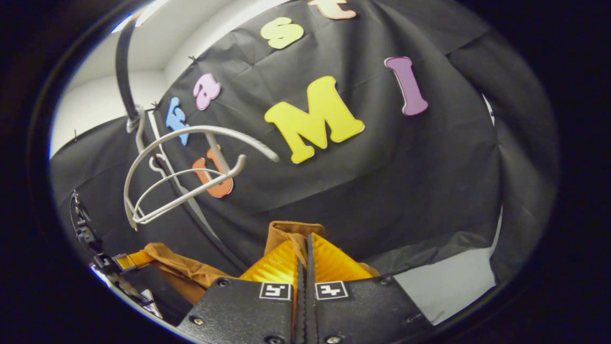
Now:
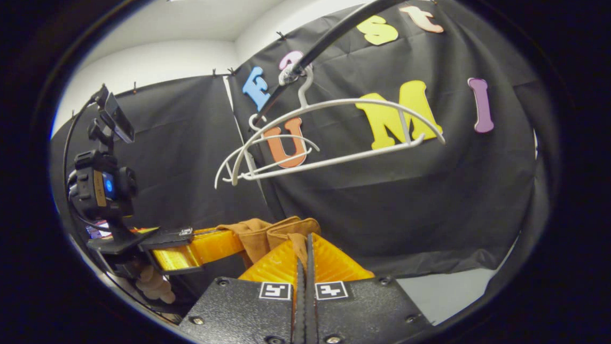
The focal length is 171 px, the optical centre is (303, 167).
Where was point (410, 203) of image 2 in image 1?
[352, 208]
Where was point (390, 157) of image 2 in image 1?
[313, 166]
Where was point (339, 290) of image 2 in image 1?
on the gripper
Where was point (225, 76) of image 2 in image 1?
[150, 111]
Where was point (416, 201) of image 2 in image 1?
[358, 205]
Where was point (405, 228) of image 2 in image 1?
[358, 234]
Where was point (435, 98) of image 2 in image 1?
[348, 91]
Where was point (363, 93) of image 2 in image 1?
[271, 104]
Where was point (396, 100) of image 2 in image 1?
[305, 104]
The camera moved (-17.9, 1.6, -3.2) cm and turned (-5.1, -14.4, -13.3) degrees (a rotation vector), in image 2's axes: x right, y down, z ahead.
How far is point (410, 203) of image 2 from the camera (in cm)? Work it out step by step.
In image 1: (352, 208)
Lens distortion: too large to triangulate
Depth by eye: about 72.4 cm
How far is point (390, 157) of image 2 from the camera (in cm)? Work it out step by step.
In image 1: (313, 166)
Lens distortion: too large to triangulate
Depth by eye: about 74.0 cm
